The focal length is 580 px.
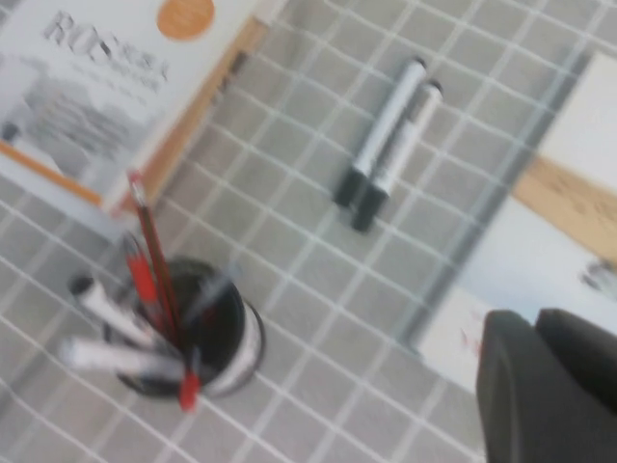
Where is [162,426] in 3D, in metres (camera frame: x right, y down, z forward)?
(-0.104, 0.143, 0.444)

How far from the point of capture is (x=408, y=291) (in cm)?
45.2

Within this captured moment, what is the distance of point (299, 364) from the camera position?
0.45m

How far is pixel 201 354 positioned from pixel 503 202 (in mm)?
260

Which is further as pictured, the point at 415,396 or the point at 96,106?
the point at 96,106

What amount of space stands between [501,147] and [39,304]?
399 millimetres

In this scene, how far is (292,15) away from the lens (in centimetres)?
53.1

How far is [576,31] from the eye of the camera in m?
0.50

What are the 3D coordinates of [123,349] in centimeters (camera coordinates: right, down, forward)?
(-10.6, 6.7, 35.0)

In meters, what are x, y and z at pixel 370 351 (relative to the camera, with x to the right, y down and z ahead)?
(0.053, 0.086, 0.442)

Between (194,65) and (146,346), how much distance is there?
236 mm

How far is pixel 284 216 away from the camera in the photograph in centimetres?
48.0

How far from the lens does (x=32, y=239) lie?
0.50 m

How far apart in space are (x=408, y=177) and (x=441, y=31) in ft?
0.46

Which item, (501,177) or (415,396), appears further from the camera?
(501,177)

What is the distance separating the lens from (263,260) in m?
0.47

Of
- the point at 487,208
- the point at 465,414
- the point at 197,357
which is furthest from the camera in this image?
the point at 487,208

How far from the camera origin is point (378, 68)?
0.51 metres

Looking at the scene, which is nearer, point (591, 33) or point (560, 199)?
point (560, 199)

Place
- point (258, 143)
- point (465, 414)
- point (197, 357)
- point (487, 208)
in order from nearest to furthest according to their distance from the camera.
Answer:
1. point (197, 357)
2. point (465, 414)
3. point (487, 208)
4. point (258, 143)

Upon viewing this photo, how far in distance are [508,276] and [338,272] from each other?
0.414 feet

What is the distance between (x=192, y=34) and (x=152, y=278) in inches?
8.85

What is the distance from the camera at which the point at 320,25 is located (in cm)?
52.5
